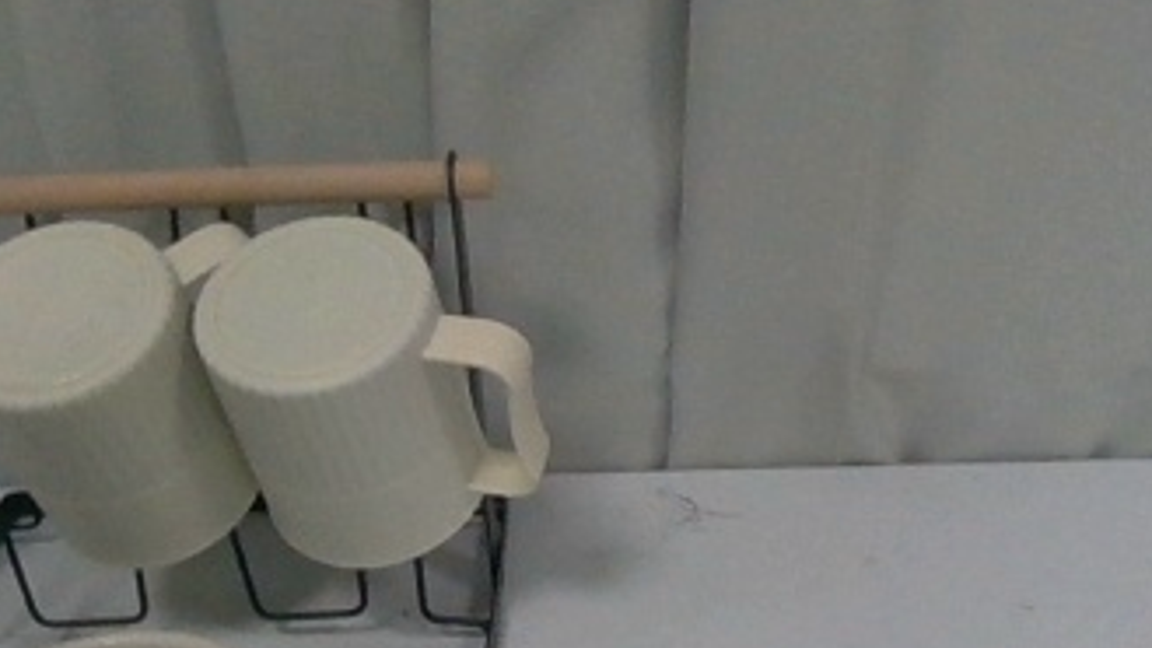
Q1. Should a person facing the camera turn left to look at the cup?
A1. no

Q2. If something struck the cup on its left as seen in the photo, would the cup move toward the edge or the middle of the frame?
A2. the middle

